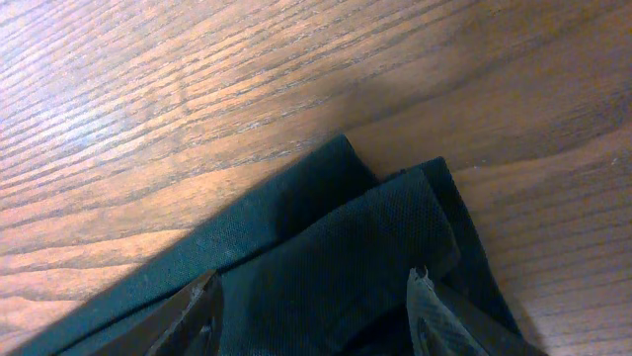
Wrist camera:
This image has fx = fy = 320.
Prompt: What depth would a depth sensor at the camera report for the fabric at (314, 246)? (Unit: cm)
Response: 11.7

